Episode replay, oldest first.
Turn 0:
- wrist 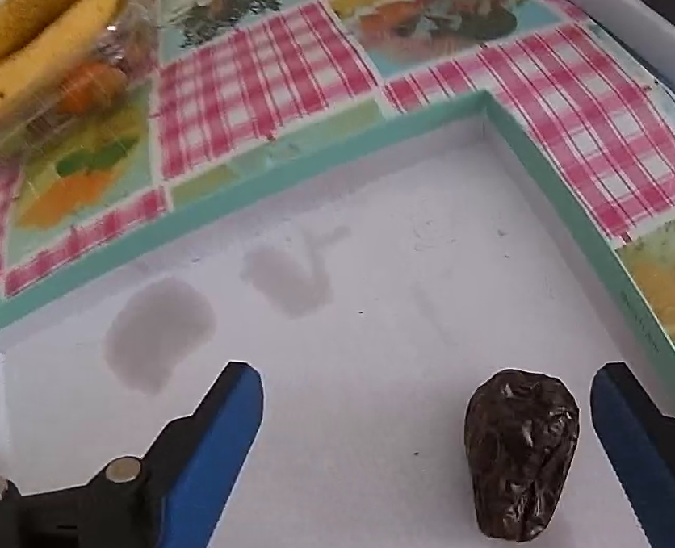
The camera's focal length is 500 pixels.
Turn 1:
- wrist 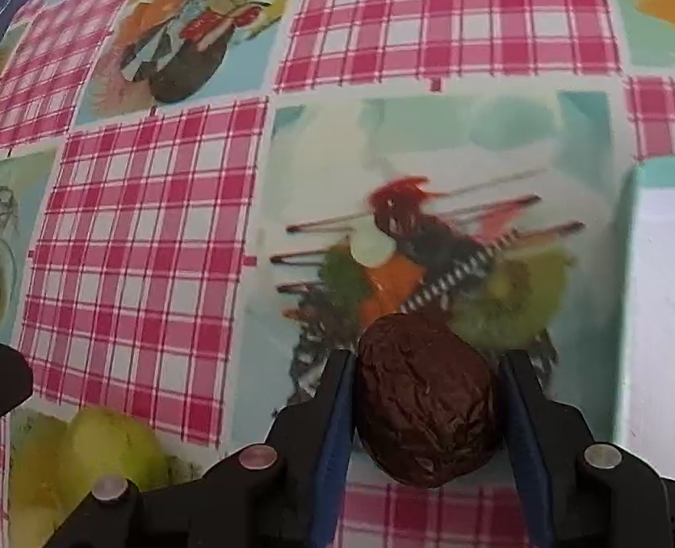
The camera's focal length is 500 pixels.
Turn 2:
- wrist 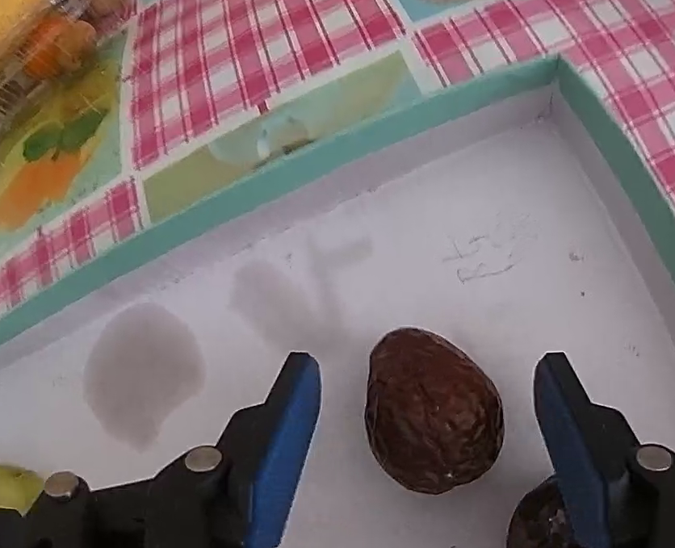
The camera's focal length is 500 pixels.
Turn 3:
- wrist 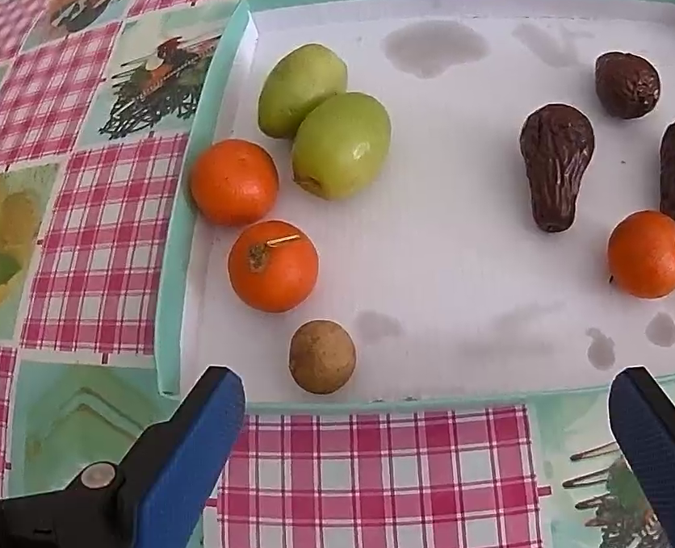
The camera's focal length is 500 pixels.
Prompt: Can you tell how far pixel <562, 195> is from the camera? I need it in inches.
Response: About 7.1 inches

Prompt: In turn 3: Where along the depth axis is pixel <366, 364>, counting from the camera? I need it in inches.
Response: About 7.4 inches

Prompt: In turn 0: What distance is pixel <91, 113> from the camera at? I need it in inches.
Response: About 11.7 inches

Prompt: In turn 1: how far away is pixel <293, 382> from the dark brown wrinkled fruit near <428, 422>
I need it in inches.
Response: About 2.1 inches

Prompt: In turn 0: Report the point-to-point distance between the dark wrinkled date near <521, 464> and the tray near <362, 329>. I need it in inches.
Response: About 3.2 inches

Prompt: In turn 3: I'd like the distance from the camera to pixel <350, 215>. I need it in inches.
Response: About 8.4 inches

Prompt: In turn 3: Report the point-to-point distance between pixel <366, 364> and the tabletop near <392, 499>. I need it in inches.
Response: About 2.1 inches

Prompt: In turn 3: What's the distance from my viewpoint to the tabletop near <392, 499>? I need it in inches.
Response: About 6.6 inches

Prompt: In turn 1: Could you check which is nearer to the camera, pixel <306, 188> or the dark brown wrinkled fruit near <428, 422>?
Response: The dark brown wrinkled fruit near <428, 422>

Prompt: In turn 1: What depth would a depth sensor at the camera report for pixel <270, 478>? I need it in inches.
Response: About 3.0 inches

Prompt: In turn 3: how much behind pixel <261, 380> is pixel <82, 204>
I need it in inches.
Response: About 2.2 inches

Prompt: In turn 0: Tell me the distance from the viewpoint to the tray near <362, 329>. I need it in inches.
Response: About 7.4 inches

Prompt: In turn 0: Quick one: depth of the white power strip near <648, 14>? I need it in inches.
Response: About 7.9 inches

